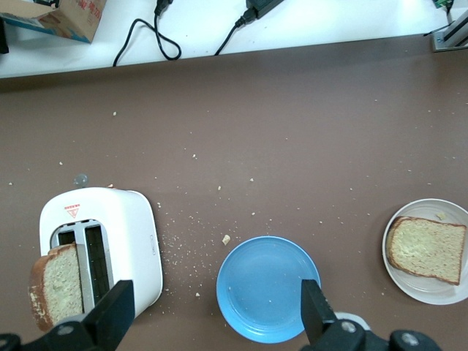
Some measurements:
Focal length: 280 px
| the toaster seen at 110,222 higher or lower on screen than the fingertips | higher |
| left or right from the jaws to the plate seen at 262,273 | right |
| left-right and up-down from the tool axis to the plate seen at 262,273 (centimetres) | right: 6, then down: 16 |
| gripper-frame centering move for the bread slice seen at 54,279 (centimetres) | left: 23, then down: 9 |
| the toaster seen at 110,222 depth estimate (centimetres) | 42 |
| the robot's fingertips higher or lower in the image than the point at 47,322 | higher |
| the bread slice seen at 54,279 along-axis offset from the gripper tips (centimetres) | 20 |
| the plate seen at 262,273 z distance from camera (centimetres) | 56 |
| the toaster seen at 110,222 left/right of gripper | left |
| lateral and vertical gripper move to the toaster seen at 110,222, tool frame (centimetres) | left: 18, then down: 3 |
